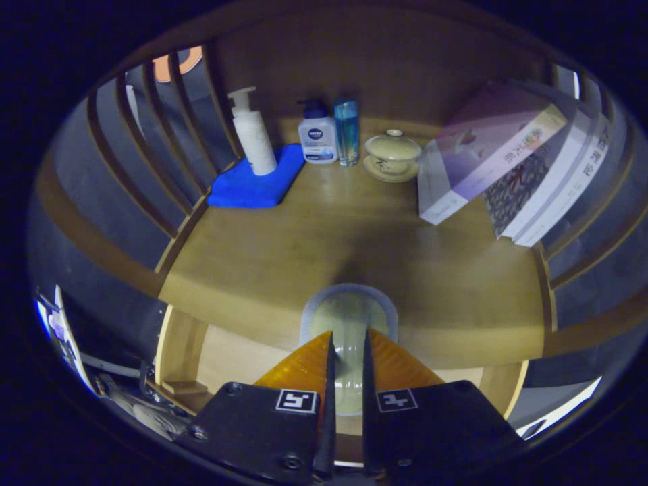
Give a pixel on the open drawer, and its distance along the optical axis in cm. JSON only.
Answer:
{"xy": [231, 361], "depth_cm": 28.9}

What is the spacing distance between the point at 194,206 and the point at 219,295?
0.621 feet

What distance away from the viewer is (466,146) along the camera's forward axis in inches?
7.13

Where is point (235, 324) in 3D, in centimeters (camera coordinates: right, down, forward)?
(-10.4, 10.4, 21.5)

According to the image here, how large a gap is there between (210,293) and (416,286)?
245mm

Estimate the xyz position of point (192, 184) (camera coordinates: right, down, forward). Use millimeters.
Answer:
(-224, -110, 300)

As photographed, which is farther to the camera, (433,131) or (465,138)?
(433,131)

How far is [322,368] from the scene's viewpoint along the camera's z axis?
0.304 feet

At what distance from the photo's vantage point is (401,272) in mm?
224

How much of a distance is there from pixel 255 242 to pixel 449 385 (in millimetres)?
269

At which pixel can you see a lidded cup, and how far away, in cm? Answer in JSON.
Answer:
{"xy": [392, 154], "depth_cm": 25.8}

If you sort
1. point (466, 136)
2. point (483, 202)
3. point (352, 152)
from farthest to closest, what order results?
point (352, 152), point (483, 202), point (466, 136)

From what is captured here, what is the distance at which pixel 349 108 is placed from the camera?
9.49 inches

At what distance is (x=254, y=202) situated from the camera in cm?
31.1

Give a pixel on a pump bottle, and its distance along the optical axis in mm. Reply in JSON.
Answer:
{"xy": [253, 135], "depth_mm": 281}

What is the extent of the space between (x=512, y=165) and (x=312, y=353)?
0.24 m

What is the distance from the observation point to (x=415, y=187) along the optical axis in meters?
0.30

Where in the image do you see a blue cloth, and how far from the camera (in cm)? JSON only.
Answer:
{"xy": [254, 185], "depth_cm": 31.4}

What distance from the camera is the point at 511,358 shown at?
131 mm

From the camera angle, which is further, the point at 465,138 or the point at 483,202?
the point at 483,202

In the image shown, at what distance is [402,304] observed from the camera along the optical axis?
0.20 metres
